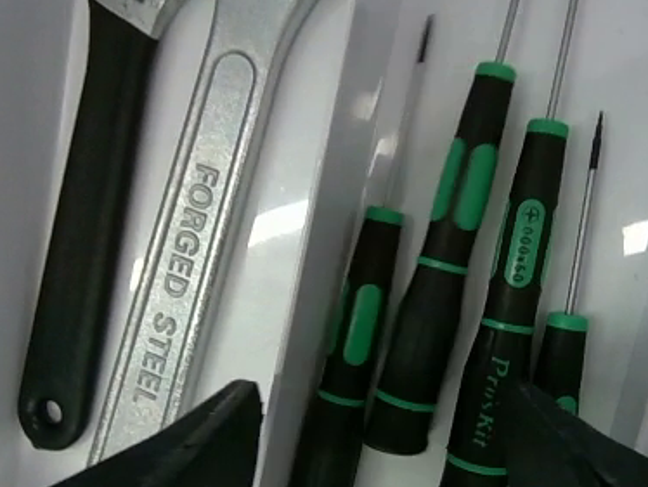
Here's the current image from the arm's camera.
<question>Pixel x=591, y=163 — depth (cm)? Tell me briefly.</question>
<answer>Close to 16.3 cm.</answer>
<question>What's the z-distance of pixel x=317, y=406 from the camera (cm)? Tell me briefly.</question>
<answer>About 17.5 cm from the camera.</answer>
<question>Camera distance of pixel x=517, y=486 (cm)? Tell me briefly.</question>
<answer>Maybe 12.5 cm.</answer>
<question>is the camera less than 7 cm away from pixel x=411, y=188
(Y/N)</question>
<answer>N.</answer>
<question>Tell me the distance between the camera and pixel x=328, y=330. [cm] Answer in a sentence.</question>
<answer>It's roughly 17.9 cm from the lens.</answer>
